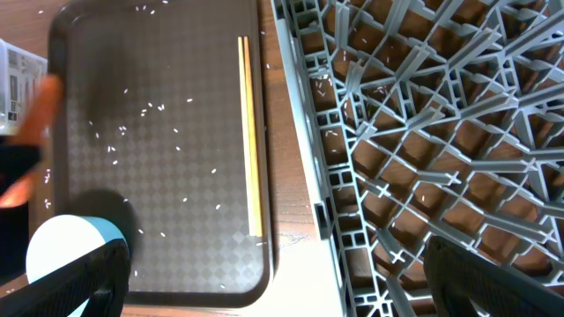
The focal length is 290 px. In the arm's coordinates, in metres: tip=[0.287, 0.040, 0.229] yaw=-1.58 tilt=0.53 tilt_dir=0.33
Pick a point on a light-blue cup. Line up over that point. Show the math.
Light-blue cup: pixel (71, 234)
Going straight down, the gripper lands at: (312, 211)
Gap right in the picture ≈ -0.289 m
Gap up in the picture ≈ -0.043 m
Picture right, in the arm's axes = (cos(yaw), sin(yaw)) = (cos(-1.58), sin(-1.58)) = (-0.009, -1.000)
Picture up, in the arm's axes = (-sin(yaw), cos(yaw)) = (1.000, -0.009)
Move = gap right · picture right + gap up · picture up = -0.289 · (-0.009, -1.000) + (-0.043) · (1.000, -0.009) = (-0.040, 0.289) m
New position = tip + move = (0.287, 0.040) + (-0.040, 0.289) = (0.247, 0.329) m
Length of the move = √((-0.040)² + 0.289²) = 0.292 m
Lined up before the move (within 0.02 m)? 0.292 ≥ 0.02, so no
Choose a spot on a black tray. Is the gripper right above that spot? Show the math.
Black tray: pixel (159, 54)
Going straight down, the gripper lands at: (312, 211)
Gap right in the picture ≈ -0.206 m
Gap up in the picture ≈ 0.187 m
Picture right, in the arm's axes = (cos(yaw), sin(yaw)) = (cos(-1.58), sin(-1.58)) = (-0.009, -1.000)
Picture up, in the arm's axes = (-sin(yaw), cos(yaw)) = (1.000, -0.009)
Move = gap right · picture right + gap up · picture up = -0.206 · (-0.009, -1.000) + 0.187 · (1.000, -0.009) = (0.189, 0.204) m
New position = tip + move = (0.287, 0.040) + (0.189, 0.204) = (0.476, 0.244) m
Length of the move = √(0.189² + 0.204²) = 0.278 m
Lined up (within 0.02 m)? 0.278 ≥ 0.02, so no
